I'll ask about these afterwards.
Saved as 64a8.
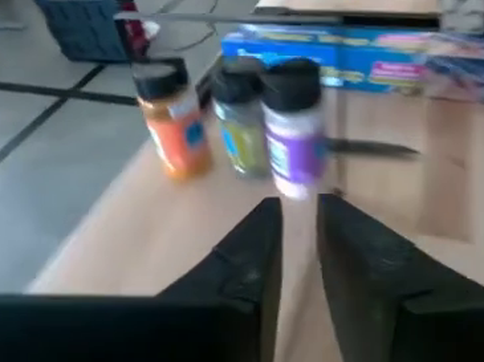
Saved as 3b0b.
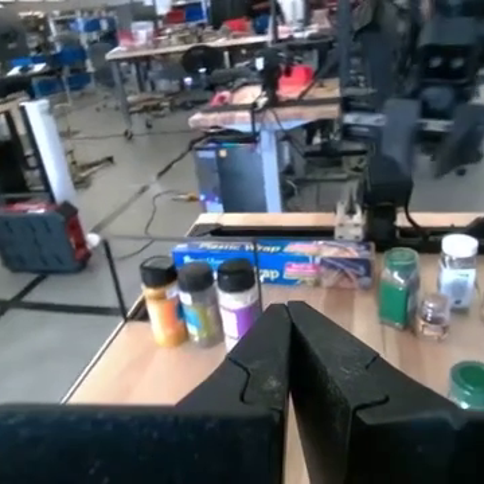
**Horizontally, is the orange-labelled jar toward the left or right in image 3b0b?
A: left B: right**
A: left

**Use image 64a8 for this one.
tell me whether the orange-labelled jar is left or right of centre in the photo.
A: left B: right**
A: left

